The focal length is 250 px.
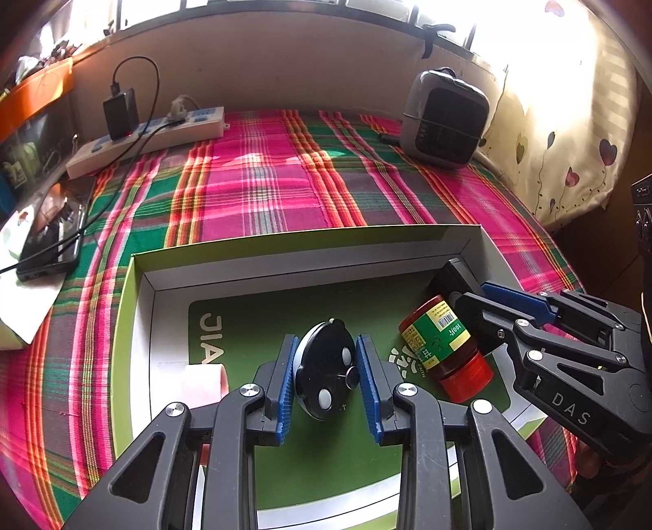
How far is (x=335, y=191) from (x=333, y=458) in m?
0.207

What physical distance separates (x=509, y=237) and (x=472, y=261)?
0.118 m

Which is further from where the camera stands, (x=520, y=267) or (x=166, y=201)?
(x=520, y=267)

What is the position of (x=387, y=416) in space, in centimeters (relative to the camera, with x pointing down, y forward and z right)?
(4.3, 6.7, 1.9)

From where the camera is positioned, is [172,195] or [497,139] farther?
[497,139]

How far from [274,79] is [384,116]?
222 millimetres

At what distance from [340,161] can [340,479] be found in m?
0.279

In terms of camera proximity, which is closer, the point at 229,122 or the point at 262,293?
the point at 262,293

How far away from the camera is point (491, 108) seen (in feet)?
1.211

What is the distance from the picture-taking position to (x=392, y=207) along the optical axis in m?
0.222

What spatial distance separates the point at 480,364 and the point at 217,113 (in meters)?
0.389

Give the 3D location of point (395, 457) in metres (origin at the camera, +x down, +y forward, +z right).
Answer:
(0.092, 0.100, 0.035)

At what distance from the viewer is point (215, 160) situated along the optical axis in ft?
0.764

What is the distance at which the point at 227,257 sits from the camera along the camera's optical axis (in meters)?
0.130

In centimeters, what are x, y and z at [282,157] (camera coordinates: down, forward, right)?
(-13.1, 25.1, -4.7)

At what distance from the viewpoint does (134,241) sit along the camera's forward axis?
0.152 meters

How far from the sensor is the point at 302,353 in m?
0.097

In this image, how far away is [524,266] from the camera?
8.37 inches

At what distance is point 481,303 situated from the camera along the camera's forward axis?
12.3 cm

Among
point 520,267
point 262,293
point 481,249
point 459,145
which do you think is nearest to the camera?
point 262,293

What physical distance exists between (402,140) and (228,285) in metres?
0.291

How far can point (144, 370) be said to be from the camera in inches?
3.92

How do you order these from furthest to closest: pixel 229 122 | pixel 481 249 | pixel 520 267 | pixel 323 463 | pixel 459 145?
pixel 229 122, pixel 459 145, pixel 520 267, pixel 481 249, pixel 323 463
